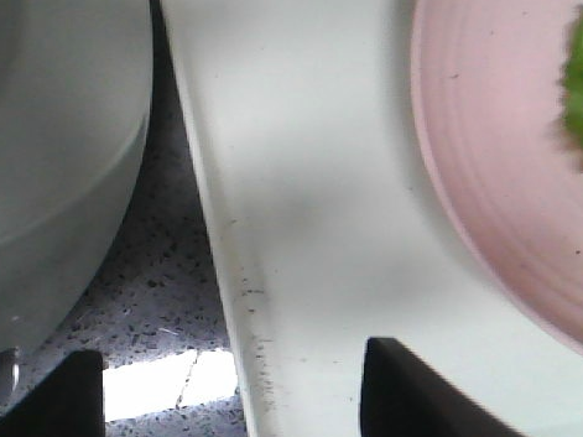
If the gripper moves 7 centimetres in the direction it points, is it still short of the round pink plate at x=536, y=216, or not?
Yes
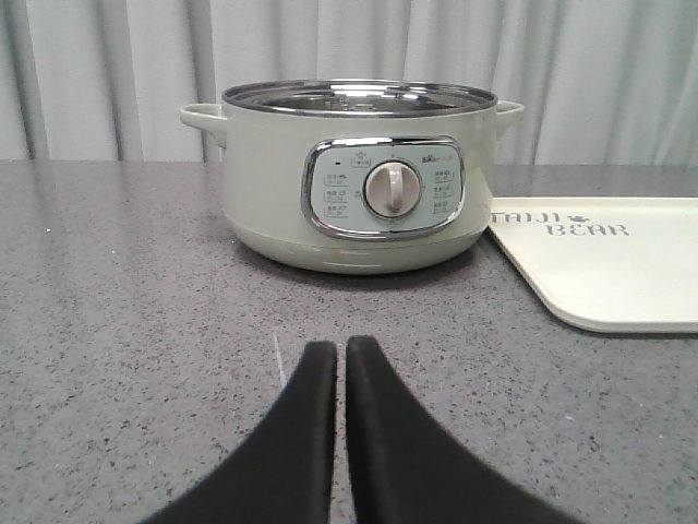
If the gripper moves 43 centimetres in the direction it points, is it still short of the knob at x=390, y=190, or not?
No
